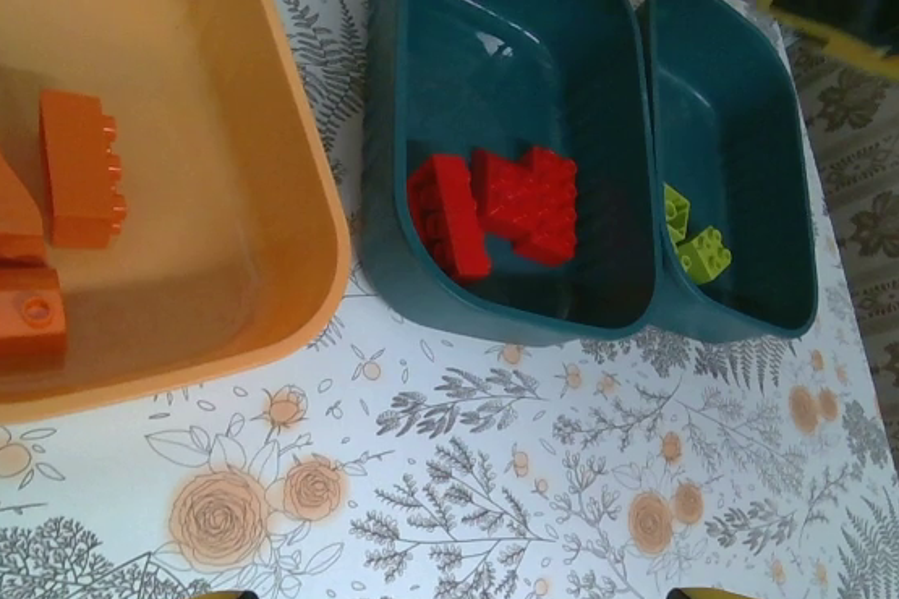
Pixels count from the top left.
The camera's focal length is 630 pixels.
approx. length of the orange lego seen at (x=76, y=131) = 0.054 metres
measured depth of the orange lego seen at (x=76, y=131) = 0.226 metres
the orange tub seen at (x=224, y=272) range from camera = 0.277 metres
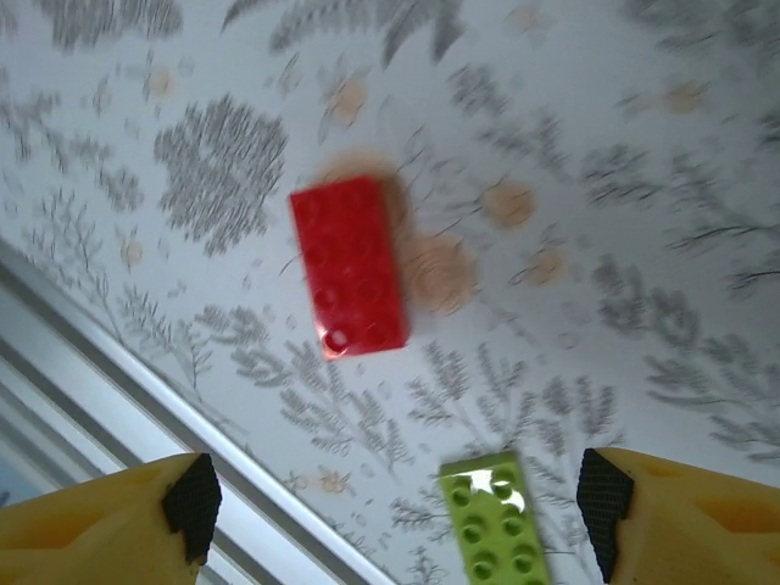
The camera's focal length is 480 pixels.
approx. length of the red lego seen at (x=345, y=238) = 0.062 metres
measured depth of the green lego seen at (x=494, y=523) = 0.187 metres
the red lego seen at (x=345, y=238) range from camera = 0.171 metres
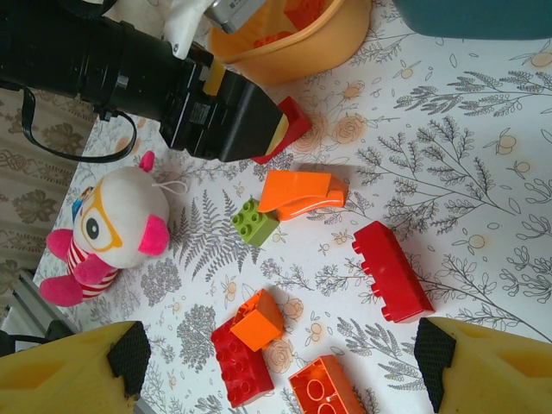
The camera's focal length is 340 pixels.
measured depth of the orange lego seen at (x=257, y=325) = 0.265 metres
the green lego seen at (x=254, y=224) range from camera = 0.303 metres
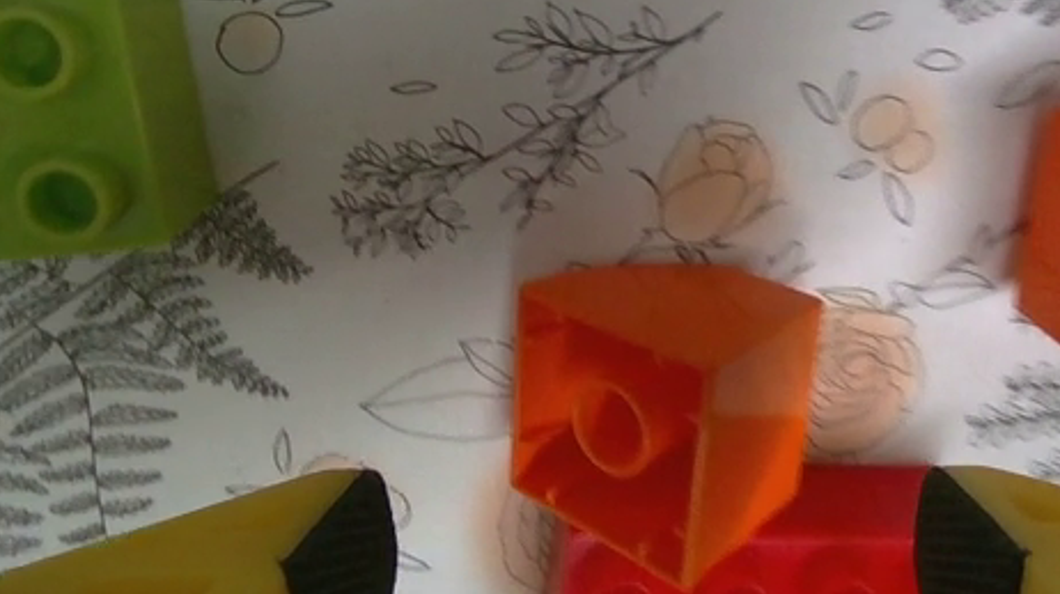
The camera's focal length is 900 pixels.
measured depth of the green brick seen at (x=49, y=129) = 0.096 metres
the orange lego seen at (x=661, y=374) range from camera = 0.109 metres
